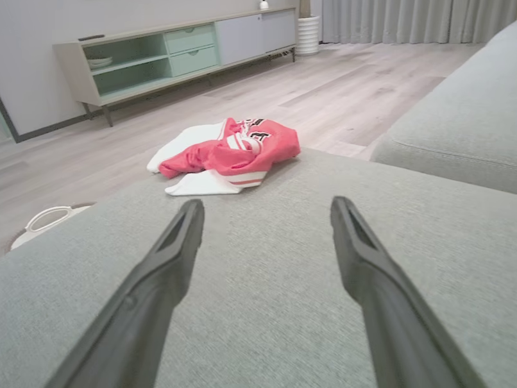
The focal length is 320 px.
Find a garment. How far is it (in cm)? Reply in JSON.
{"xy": [254, 143], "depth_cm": 42.1}
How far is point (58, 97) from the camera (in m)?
2.062
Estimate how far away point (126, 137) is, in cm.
179.8
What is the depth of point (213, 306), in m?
0.253
